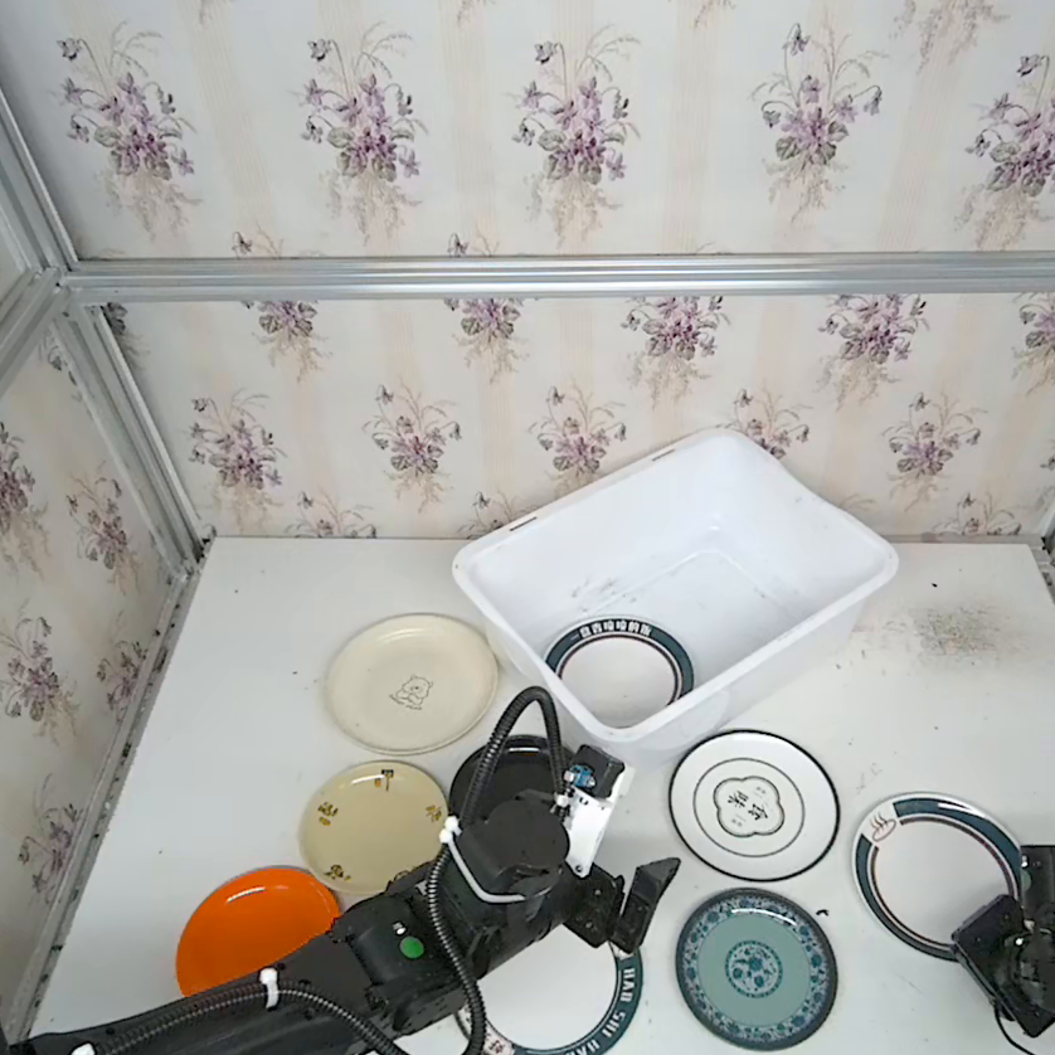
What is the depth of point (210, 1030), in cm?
48.4
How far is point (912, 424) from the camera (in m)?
1.185
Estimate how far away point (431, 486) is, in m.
1.222
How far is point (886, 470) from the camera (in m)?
1.222
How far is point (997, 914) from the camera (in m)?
0.794
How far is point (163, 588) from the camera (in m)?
1.226
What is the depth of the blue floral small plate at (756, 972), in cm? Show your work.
Endpoints: (700, 1029), (813, 916)
Real size ~ 15.3 cm
Size in pixels = sqrt((813 - 700)**2 + (1029 - 916)**2) = 160 px
Focal length ~ 920 px
Distance = focal length * real size / size in pixels = 920 * 15.3 / 160 = 88.0 cm
